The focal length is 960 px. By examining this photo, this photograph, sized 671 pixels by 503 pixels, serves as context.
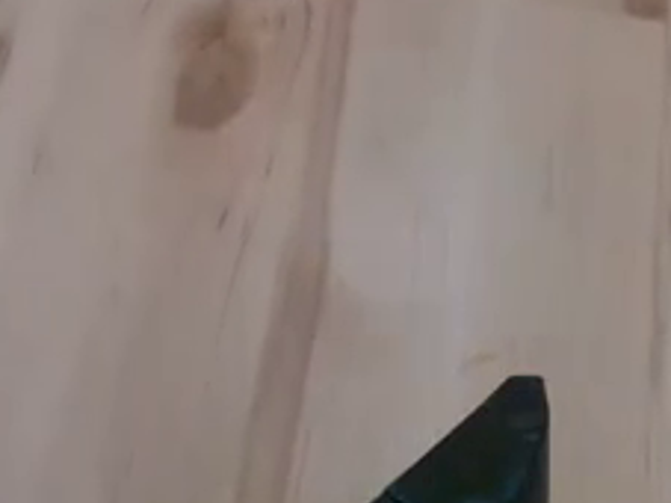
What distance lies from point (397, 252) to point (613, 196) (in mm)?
56

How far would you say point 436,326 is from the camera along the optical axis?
0.724 ft

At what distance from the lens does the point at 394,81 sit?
24.2 cm

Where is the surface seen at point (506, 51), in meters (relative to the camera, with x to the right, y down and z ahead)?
(0.044, -0.052, 0.245)

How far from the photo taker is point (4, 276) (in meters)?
0.227

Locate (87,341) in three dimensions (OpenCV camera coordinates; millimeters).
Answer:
(-51, 19, 222)

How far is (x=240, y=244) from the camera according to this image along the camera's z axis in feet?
0.750

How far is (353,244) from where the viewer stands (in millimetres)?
228

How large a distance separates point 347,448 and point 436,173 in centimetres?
6.9

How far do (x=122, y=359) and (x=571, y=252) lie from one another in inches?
4.08

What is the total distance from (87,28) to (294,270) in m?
0.079

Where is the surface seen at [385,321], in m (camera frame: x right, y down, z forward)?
(0.012, 0.016, 0.221)

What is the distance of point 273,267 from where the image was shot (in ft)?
0.743

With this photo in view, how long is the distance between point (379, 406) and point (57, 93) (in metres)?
0.105

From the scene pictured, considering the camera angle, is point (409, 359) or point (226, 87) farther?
point (226, 87)

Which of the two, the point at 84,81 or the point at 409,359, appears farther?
the point at 84,81

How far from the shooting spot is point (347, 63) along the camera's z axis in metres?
0.244

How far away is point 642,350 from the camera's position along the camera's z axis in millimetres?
217

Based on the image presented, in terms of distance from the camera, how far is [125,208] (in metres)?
0.232
